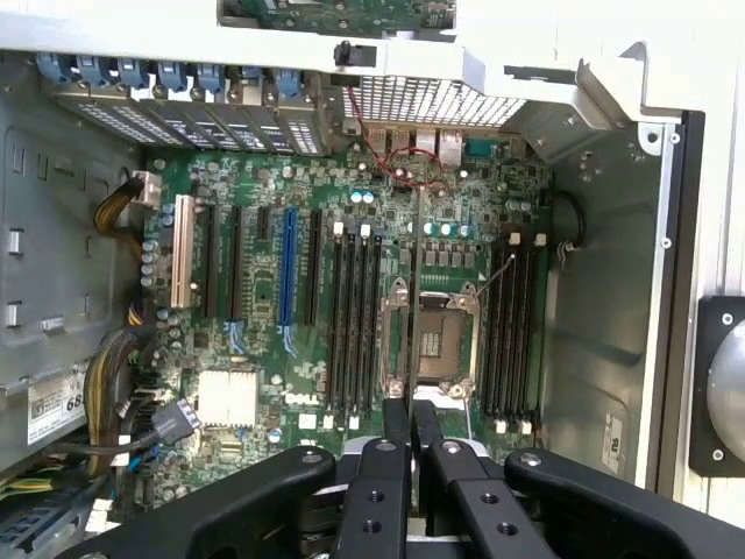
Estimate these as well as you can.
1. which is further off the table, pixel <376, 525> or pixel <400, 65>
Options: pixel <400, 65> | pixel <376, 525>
pixel <376, 525>
